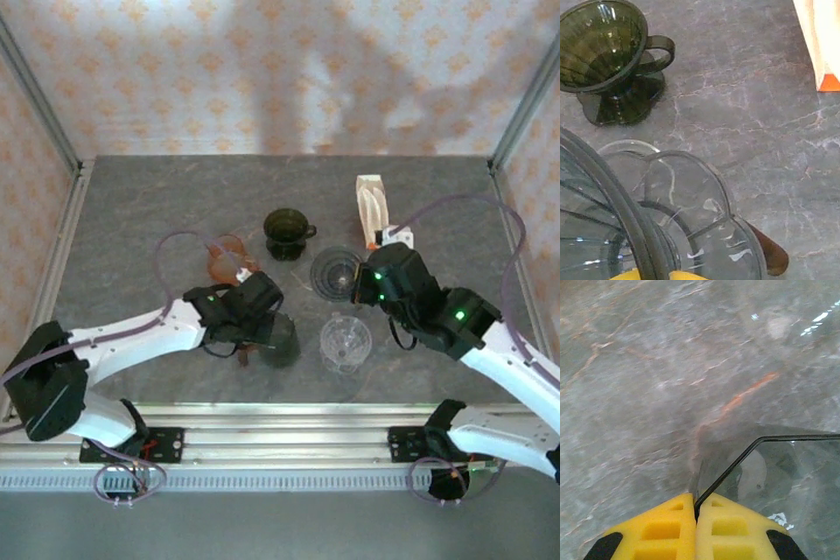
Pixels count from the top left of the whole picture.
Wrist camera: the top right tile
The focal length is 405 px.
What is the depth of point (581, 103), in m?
0.440
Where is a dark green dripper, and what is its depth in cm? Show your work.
Location: (604, 56)
Opposite edges: (561, 16), (654, 102)
Apparent span = sqrt((654 - 561)^2 + (102 - 16)^2) = 127 px
Actual span ≈ 12.2 cm
Depth = focal length * actual span / apparent span = 405 * 12.2 / 127 = 38.9 cm
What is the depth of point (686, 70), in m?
0.428
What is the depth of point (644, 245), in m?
0.087
